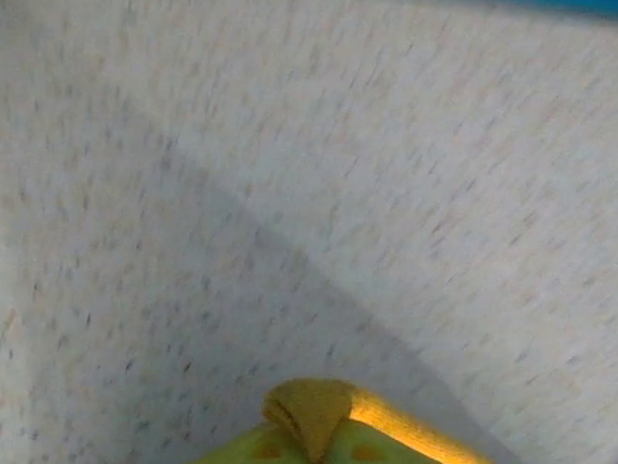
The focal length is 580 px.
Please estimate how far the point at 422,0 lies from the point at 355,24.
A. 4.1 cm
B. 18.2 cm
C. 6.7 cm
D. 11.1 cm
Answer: A.
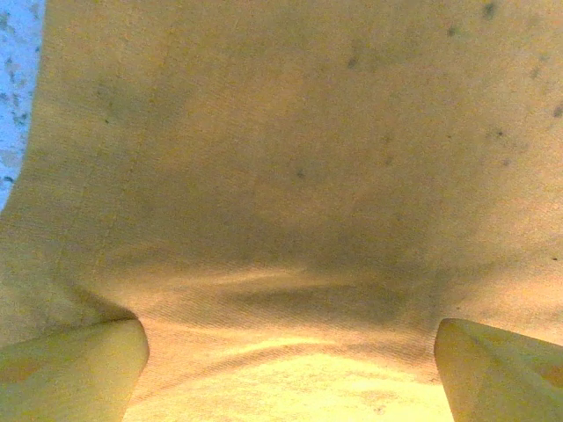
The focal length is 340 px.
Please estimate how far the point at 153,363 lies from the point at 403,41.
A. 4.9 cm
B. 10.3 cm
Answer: B.
